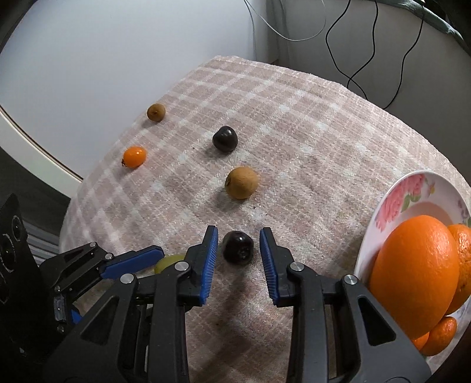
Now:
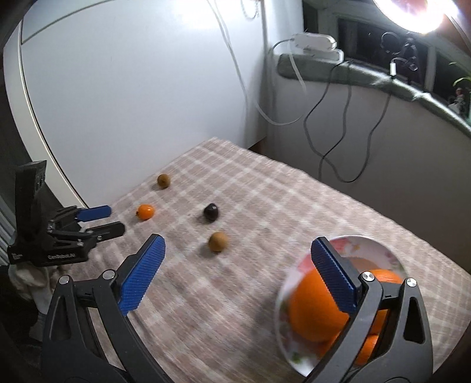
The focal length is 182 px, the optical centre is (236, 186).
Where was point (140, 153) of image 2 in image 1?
[125, 89]
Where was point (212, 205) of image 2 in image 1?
[227, 129]
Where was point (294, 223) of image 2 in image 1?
[349, 149]
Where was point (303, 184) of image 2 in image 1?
[347, 98]
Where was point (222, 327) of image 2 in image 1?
[260, 322]
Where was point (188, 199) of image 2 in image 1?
[191, 128]
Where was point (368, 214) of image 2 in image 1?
[425, 145]
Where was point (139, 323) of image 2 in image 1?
hidden
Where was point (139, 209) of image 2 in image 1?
[125, 155]
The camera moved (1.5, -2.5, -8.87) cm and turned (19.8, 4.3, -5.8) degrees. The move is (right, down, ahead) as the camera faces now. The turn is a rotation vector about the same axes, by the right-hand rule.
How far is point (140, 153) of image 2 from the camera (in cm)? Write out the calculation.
Match in image 1: (125, 89)
Lens distortion: too large to triangulate
Depth: about 34.5 cm
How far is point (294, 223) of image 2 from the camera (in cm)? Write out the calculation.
Match in image 1: (349, 149)
Lens distortion: too large to triangulate
Depth: about 24.8 cm
